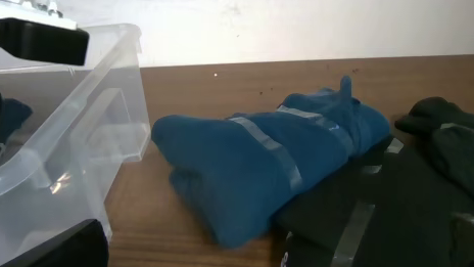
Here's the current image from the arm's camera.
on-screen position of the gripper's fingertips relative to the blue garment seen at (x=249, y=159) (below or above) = below
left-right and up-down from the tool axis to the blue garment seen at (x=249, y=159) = 1.2 cm to the left / 7.0 cm down
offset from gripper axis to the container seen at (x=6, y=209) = 14.2 cm to the left / 5.1 cm down
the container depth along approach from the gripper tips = 7.1 cm
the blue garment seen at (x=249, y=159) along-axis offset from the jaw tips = 15.4 cm
